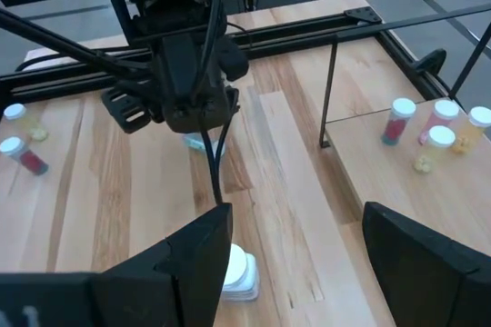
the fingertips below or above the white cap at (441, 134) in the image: Below.
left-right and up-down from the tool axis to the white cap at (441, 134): 17.1 centimeters right, 2.5 centimeters down.
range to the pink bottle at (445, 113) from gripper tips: 30.3 centimeters.
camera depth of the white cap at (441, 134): 31.8 centimeters.
